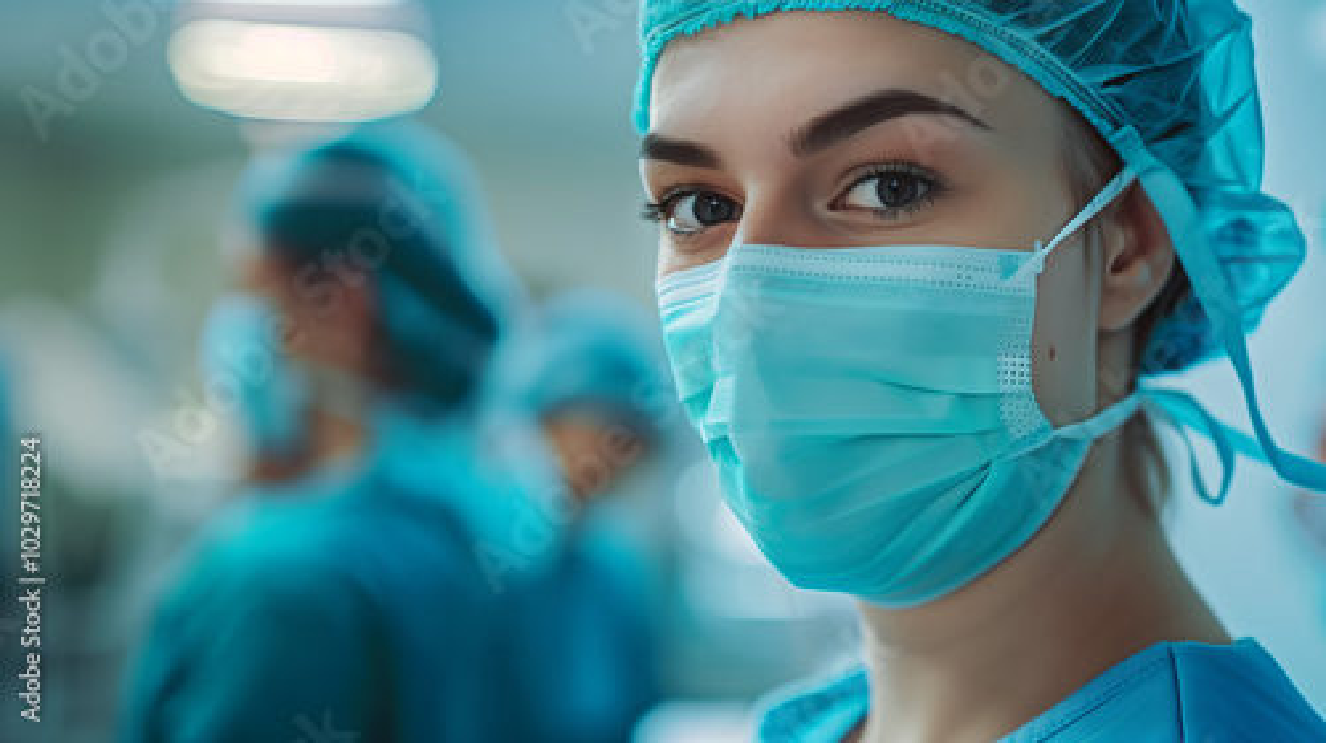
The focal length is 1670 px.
the surgical face mask seen at (876, 407) span across (centimeters) = 16.2
estimated depth of the mask ear loop seen at (1083, 218) (centimeters) = 61.8
Euclidean distance the mask ear loop seen at (1083, 218) to the surgical face mask seen at (876, 407) (centimeters) = 10.3
distance camera to the surgical face mask seen at (876, 407) (centimeters) = 61.9
